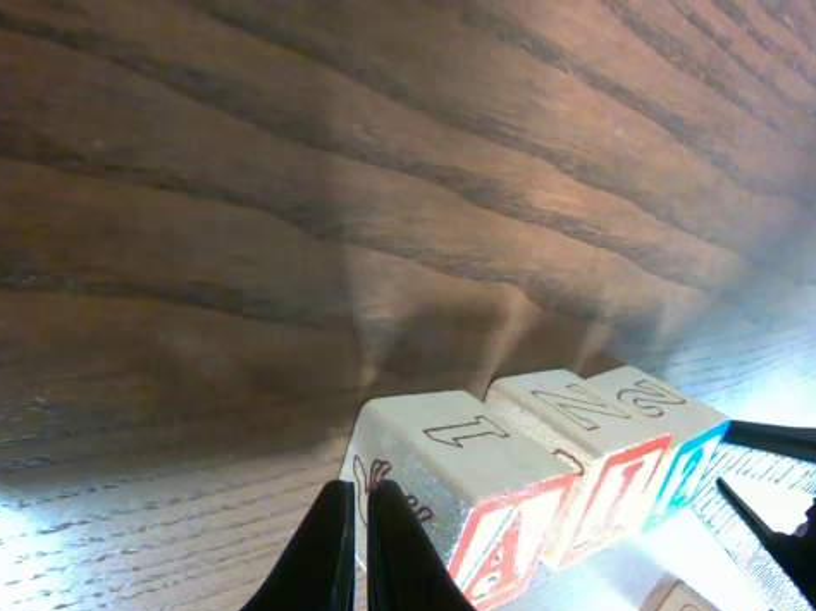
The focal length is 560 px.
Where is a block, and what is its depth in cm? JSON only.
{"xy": [484, 482], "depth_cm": 8.8}
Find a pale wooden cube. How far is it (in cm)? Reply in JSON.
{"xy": [694, 424], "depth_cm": 13.5}
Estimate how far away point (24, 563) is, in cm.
7.8
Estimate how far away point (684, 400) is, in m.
0.148
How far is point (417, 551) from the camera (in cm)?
6.7
